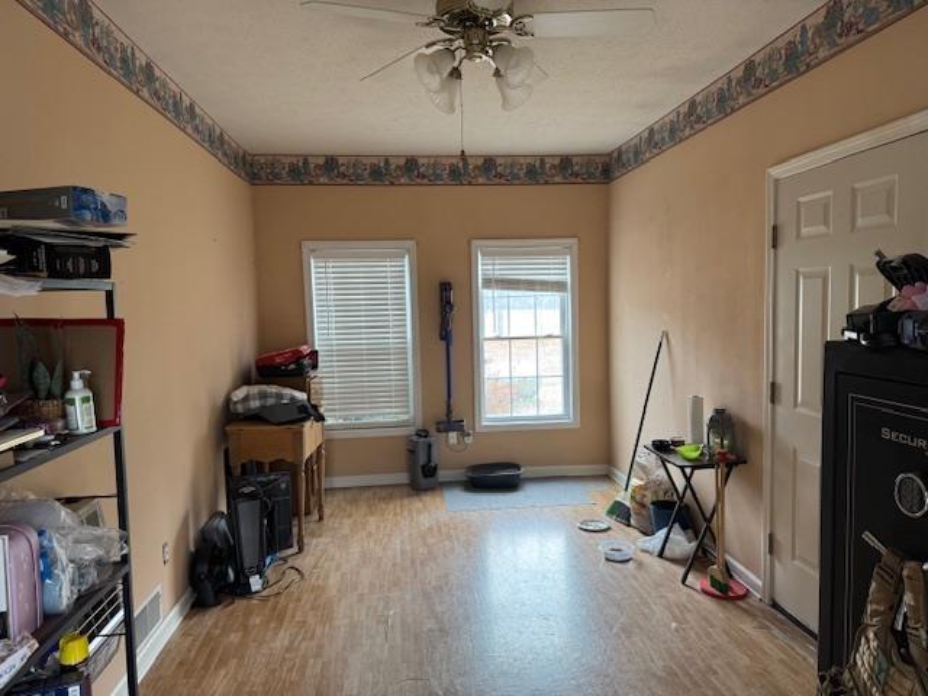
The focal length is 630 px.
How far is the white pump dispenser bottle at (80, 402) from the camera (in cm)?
157.5
